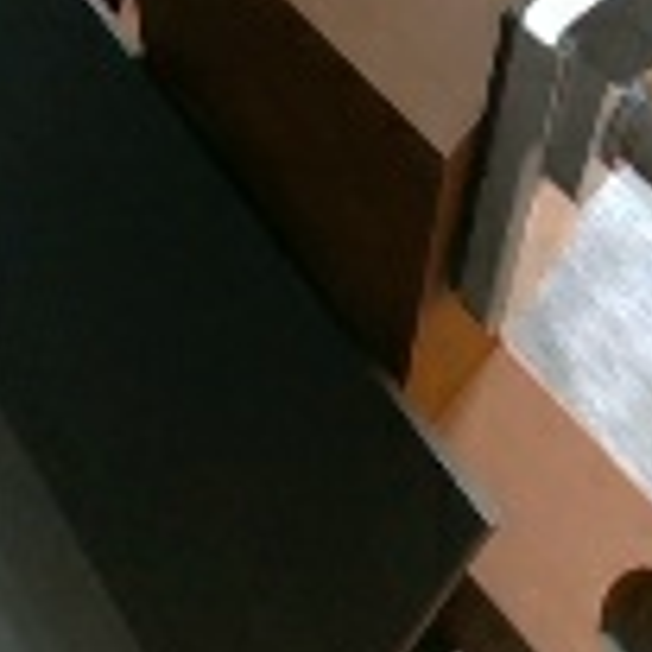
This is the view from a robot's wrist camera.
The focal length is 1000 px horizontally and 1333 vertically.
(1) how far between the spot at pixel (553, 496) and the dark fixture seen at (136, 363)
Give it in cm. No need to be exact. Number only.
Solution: 7
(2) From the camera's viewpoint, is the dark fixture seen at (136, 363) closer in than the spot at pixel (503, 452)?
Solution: Yes.
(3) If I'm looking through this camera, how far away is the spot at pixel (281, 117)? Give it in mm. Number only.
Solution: 133
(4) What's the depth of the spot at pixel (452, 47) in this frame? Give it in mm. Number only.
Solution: 119
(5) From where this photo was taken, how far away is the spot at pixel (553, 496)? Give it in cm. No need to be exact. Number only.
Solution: 17
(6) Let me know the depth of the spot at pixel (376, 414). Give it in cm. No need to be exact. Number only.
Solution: 14
